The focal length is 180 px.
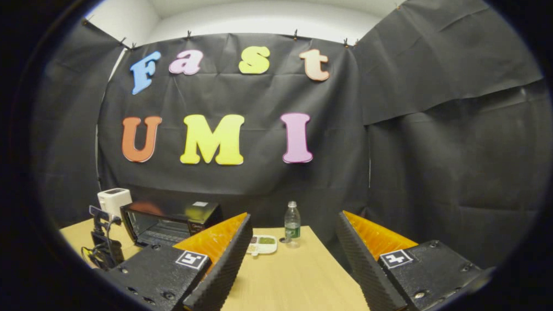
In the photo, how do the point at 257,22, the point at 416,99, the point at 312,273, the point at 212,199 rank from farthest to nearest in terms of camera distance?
the point at 257,22 → the point at 212,199 → the point at 416,99 → the point at 312,273

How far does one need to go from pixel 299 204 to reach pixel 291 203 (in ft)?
1.076

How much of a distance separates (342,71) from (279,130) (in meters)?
0.637

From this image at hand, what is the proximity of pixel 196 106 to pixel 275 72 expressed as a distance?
55.2 centimetres

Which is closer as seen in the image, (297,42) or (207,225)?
(207,225)

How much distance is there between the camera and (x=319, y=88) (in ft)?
3.275

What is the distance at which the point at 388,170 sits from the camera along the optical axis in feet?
2.554

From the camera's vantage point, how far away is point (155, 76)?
0.885m

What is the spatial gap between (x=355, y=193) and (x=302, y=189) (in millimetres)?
320

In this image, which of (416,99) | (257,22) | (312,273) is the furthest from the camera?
(257,22)

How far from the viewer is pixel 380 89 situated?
2.650 ft

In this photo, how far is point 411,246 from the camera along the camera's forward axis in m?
0.073

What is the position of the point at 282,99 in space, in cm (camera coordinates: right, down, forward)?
(3.1, -37.1, 99.0)

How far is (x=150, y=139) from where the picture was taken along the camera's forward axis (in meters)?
0.875

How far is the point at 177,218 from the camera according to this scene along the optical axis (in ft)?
1.491

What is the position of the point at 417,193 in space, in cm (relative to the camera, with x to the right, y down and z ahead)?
(61.2, 20.6, 57.8)

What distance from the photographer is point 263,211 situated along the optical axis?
93.7cm

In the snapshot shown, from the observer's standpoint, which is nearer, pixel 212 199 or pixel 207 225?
pixel 207 225

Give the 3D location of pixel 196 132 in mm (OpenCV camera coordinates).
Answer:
(-467, -144, 945)

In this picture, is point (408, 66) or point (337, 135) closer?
point (408, 66)

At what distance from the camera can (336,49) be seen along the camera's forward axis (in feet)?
3.394

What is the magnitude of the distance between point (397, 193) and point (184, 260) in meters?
0.912

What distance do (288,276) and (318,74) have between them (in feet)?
3.913
